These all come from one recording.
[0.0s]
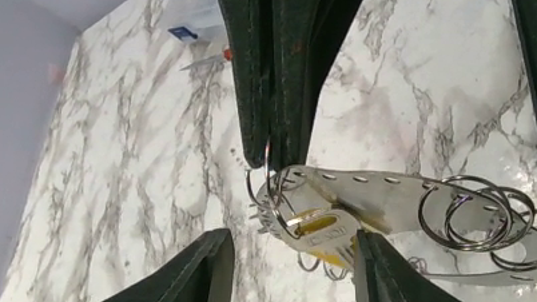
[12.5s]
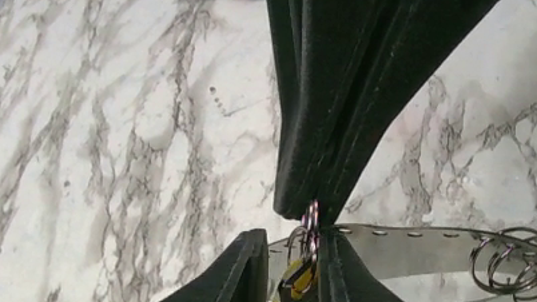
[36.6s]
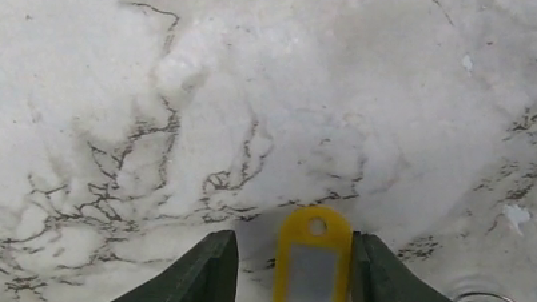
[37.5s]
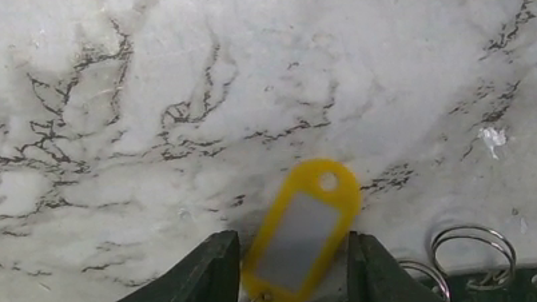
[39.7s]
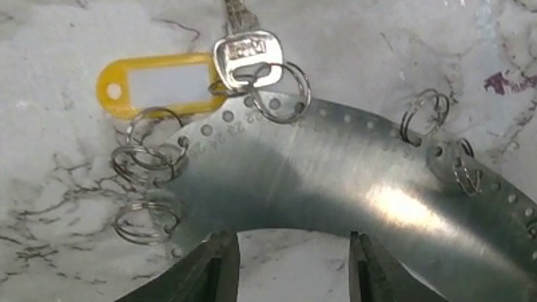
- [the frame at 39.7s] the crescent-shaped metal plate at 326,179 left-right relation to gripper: right
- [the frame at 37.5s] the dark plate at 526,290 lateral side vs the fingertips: right
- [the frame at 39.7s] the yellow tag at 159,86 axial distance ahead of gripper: 71 millimeters
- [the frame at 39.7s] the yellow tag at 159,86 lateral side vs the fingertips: left
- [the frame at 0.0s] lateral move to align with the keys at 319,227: right 8 millimeters
